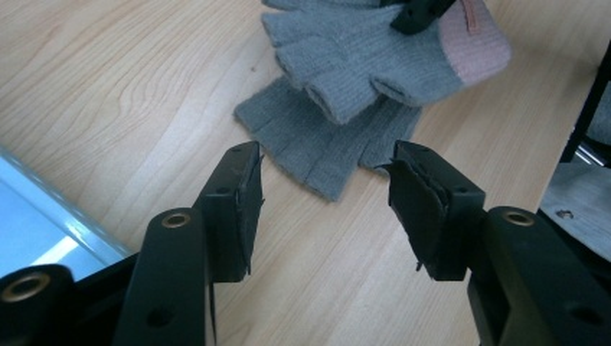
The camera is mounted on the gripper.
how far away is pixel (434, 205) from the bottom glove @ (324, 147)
They're about 5.5 inches apart.
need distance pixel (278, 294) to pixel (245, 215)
Straight line: 4.7 inches.
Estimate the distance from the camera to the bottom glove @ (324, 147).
The depth is 8.5 inches.
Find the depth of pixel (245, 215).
Around 3.3 inches.
